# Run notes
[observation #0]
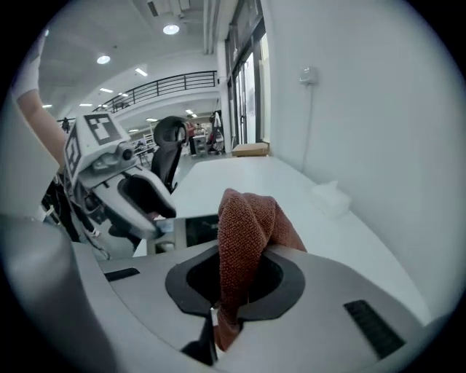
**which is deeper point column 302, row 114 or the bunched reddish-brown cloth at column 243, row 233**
Point column 302, row 114, by depth.

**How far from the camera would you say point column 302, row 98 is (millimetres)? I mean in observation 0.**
Somewhere near 436 mm.

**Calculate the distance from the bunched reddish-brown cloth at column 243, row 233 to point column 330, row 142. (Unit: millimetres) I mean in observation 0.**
I get 531 mm.

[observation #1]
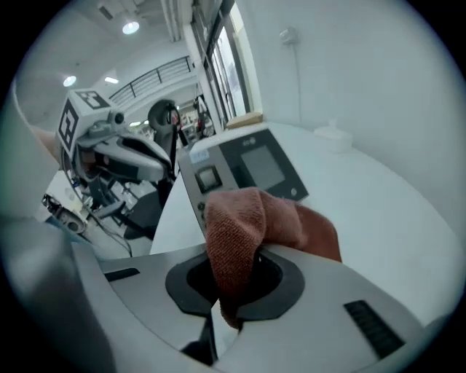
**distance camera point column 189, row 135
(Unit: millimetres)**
Roughly 3432 mm.

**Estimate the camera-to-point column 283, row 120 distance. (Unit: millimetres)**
Around 645 mm.

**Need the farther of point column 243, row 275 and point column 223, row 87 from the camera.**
Farther: point column 223, row 87

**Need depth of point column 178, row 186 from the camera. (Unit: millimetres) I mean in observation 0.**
I'd say 457 mm.

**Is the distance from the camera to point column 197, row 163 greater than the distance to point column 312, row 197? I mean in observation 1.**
No

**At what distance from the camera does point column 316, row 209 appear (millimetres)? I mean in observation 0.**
Somewhere near 280 mm.

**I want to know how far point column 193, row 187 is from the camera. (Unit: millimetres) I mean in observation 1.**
128 mm from the camera.

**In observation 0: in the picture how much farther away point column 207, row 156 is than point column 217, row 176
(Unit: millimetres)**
It's 3341 mm farther away.

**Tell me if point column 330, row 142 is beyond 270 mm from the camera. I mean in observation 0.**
Yes

